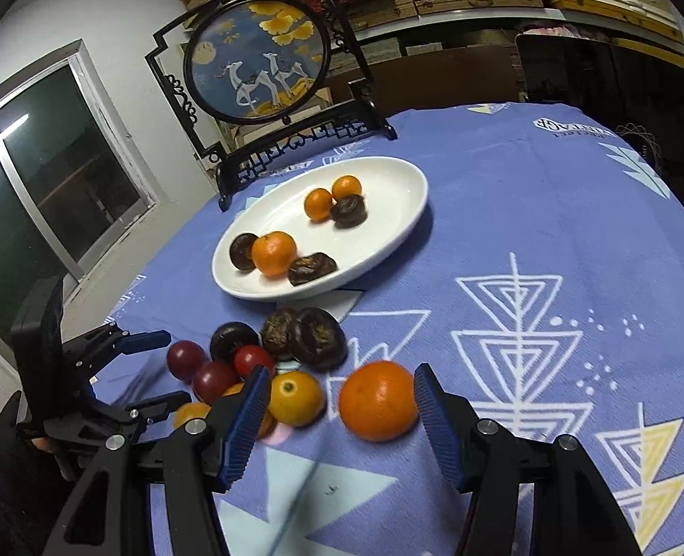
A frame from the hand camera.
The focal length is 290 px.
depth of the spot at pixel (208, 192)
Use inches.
58.0 inches.
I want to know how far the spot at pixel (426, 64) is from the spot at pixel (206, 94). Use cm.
92.0 centimetres.
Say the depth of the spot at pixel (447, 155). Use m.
0.391 metres.
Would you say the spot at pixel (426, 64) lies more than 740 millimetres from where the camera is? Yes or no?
Yes.
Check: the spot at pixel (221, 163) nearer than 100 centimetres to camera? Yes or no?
Yes.
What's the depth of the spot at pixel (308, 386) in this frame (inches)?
6.4 inches.
